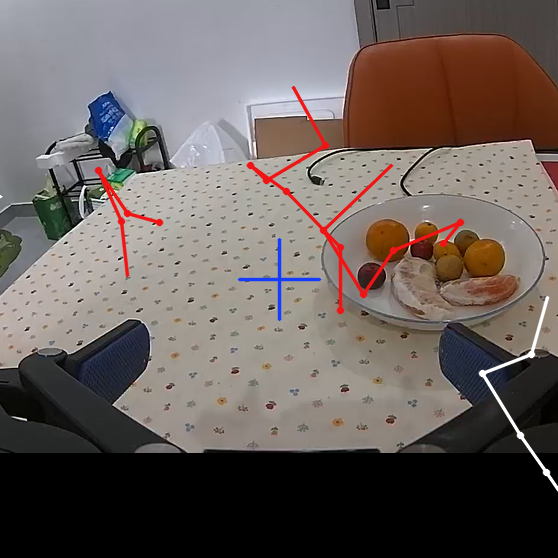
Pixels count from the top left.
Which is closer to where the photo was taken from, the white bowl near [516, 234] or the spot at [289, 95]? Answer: white bowl near [516, 234]
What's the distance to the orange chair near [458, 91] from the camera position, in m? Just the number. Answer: 0.81
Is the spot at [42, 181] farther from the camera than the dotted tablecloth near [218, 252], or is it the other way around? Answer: spot at [42, 181]
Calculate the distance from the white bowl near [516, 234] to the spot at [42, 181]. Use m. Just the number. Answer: 2.74
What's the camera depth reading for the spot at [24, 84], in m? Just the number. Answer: 2.22
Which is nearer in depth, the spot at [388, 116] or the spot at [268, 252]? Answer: spot at [268, 252]
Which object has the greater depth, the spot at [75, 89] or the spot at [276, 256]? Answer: spot at [75, 89]
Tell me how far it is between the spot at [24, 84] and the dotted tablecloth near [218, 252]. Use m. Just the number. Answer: 2.34
